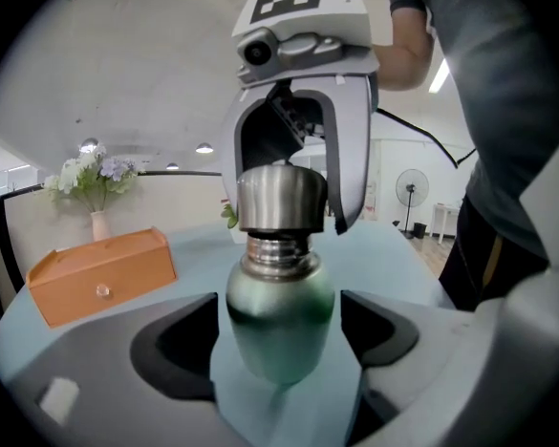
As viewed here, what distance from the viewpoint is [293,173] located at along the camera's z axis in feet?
0.251

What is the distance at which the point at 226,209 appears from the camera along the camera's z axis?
362mm

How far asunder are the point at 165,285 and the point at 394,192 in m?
3.555

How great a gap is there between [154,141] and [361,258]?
21.261 ft

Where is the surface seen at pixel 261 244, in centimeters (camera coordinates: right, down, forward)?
(-0.9, 1.1, 6.9)

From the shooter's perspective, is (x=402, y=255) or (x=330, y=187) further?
(x=402, y=255)

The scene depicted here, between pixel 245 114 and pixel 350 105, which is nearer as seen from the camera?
pixel 350 105

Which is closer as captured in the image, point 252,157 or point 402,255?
point 252,157

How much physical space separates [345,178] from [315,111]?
0.069 meters

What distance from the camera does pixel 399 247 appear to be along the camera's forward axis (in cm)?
33.4

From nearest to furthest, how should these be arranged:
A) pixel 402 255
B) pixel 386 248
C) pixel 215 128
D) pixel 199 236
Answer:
1. pixel 402 255
2. pixel 386 248
3. pixel 199 236
4. pixel 215 128

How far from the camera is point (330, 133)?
85mm

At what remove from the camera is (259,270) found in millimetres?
71

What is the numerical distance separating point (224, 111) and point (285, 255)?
190.51 inches

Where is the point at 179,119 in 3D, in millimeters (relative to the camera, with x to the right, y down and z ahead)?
(-2914, -3043, 3140)

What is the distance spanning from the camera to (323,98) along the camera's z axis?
0.083 metres

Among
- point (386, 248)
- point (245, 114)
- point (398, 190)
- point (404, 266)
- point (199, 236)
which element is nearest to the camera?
point (245, 114)

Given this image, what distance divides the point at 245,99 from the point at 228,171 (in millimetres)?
71

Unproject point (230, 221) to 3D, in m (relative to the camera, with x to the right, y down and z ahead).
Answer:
(-0.124, -0.006, 0.355)

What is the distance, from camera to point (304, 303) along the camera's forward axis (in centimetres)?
6.6

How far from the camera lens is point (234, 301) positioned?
0.072 m

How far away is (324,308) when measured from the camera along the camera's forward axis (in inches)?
2.78

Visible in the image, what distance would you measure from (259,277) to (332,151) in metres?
0.088
